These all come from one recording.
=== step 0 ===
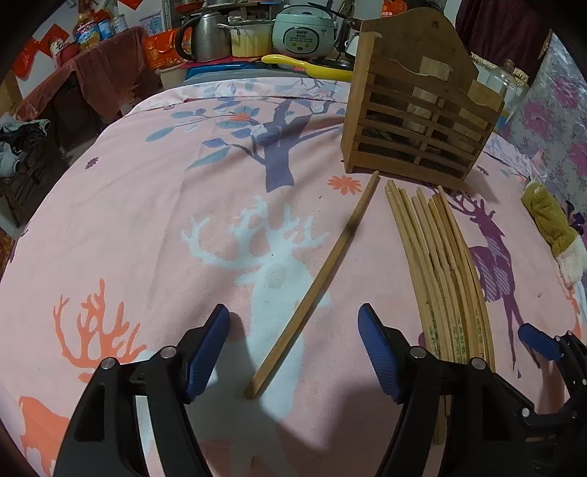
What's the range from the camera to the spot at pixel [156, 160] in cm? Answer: 19.6
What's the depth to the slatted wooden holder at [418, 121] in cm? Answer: 15.4
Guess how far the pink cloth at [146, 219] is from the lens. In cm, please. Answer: 15.2
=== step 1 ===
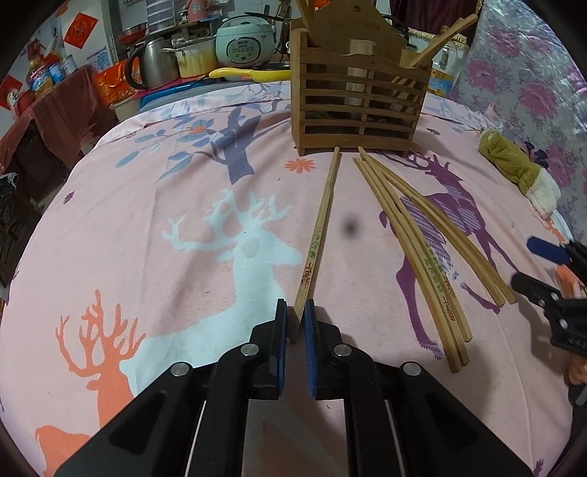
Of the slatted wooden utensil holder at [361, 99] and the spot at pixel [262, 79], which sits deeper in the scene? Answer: spot at pixel [262, 79]
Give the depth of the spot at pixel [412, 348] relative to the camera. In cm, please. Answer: 11.3
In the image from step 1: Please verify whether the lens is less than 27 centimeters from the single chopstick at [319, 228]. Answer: yes
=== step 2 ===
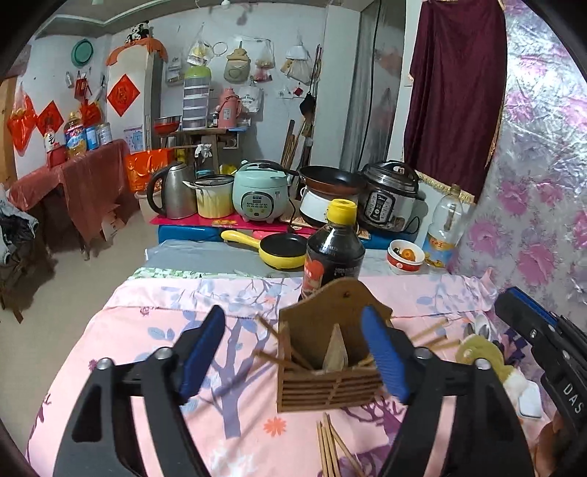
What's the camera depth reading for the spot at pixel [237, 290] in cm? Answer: 48.5
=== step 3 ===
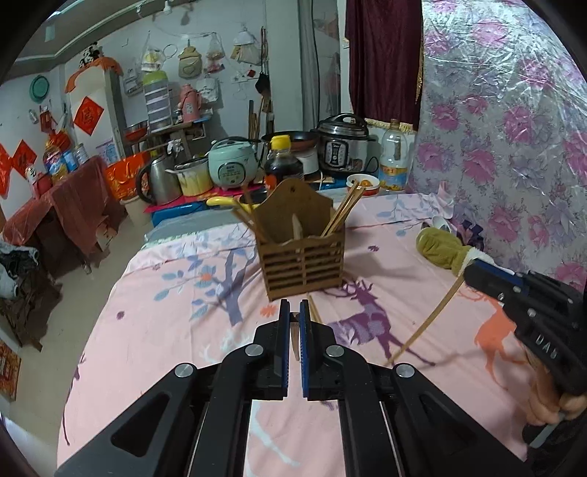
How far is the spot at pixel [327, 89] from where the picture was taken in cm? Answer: 181.3
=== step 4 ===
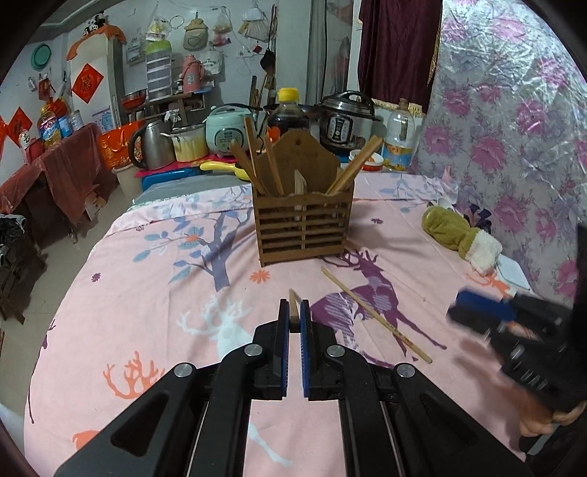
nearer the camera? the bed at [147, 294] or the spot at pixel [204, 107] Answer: bed at [147, 294]
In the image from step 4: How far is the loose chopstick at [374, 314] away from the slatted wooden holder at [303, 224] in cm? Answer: 16.4
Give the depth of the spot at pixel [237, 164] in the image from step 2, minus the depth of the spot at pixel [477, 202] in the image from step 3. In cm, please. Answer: 147.0
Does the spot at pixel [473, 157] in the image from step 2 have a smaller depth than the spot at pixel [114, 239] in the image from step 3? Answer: yes
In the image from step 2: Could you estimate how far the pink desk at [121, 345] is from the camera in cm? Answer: 30.1
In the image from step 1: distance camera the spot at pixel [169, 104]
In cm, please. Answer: 33.8
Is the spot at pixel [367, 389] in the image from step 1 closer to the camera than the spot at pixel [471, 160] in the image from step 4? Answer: yes
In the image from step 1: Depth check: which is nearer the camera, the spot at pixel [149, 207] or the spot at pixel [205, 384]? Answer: spot at pixel [205, 384]
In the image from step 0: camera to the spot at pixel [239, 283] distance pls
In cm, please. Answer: 13.3
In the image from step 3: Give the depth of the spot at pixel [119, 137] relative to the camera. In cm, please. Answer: 151.7
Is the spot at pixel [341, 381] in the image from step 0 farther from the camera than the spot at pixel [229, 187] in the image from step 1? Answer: no
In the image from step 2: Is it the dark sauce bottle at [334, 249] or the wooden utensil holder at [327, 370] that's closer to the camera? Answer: wooden utensil holder
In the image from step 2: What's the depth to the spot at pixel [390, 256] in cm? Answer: 61.8
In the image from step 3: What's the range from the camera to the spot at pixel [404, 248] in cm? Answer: 49.8
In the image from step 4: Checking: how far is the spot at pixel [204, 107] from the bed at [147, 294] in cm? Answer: 202.9
